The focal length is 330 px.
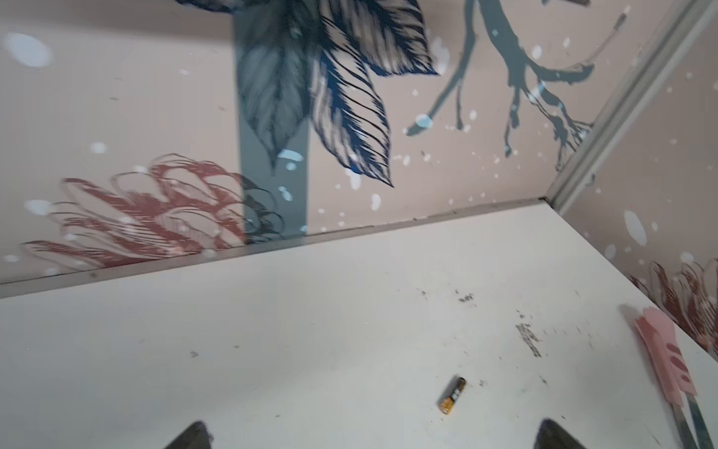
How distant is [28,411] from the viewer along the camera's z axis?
0.895 feet

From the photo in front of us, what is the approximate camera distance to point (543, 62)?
50.0 cm

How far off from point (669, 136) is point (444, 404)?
58.0cm

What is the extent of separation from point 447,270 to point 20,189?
48.8 centimetres

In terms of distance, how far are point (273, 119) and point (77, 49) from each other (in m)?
0.169

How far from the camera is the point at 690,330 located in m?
0.551

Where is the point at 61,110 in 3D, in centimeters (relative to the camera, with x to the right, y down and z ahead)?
(-26.1, -9.2, 30.8)

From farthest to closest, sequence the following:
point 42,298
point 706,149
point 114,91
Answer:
point 706,149 → point 42,298 → point 114,91

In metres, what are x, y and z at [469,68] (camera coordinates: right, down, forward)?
(0.151, -0.195, 0.459)

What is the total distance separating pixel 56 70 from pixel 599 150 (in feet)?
2.650

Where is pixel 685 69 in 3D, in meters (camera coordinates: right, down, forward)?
(0.524, -0.231, 0.531)

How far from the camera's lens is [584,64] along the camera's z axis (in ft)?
1.745

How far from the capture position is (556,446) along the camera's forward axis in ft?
0.260

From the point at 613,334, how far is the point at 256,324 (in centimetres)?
49.3

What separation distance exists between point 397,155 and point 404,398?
31.1 centimetres

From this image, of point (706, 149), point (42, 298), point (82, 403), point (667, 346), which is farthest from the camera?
point (706, 149)

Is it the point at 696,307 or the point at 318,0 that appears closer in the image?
the point at 318,0

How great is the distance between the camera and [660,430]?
36.9cm

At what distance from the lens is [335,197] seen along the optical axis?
0.498 metres

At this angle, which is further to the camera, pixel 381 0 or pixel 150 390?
pixel 381 0

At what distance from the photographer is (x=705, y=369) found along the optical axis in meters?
0.450

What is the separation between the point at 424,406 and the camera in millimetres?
337

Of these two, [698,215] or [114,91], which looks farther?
[698,215]
